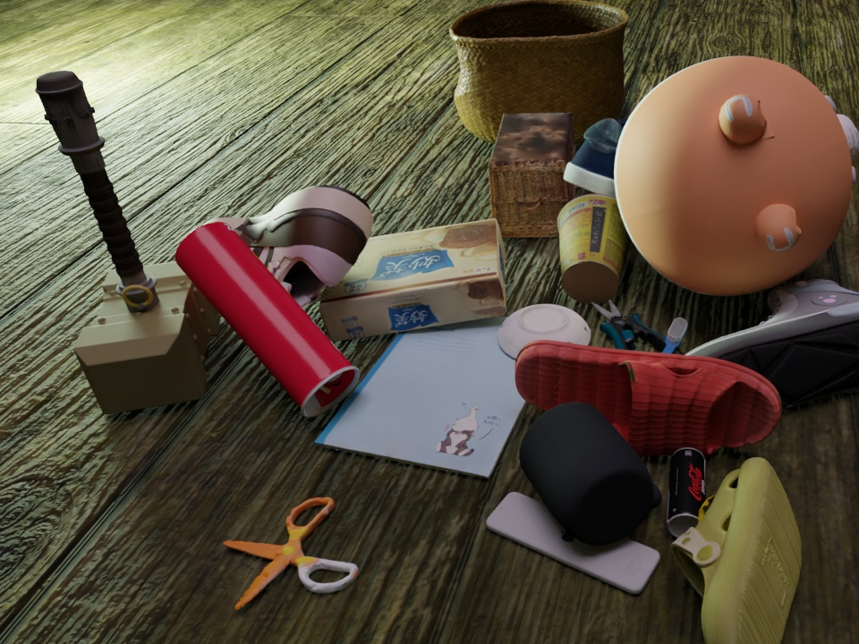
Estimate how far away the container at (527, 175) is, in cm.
116.5
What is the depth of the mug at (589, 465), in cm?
68.8
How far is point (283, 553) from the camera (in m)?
0.68
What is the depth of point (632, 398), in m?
0.71
